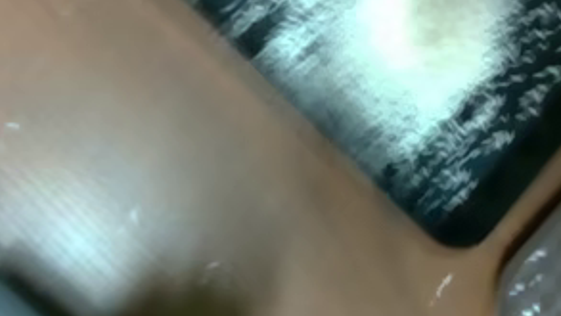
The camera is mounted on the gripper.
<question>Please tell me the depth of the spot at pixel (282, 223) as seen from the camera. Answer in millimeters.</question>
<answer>360 millimeters.</answer>
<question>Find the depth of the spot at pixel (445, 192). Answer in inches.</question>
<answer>14.4 inches.</answer>
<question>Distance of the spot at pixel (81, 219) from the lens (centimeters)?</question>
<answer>35.1 centimeters.</answer>
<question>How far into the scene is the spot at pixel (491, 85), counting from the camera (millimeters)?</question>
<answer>367 millimeters.</answer>
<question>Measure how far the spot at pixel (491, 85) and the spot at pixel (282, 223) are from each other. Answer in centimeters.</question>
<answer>15.1 centimeters.</answer>
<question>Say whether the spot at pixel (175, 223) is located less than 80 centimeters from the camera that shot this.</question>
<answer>Yes.</answer>
